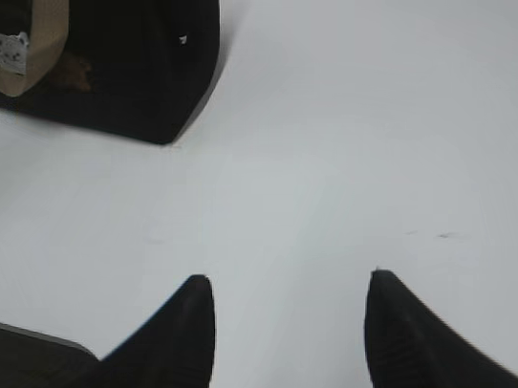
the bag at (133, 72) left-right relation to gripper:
left
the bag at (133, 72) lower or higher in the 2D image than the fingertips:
higher
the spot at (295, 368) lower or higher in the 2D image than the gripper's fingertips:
lower
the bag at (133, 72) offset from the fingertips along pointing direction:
11.6 inches
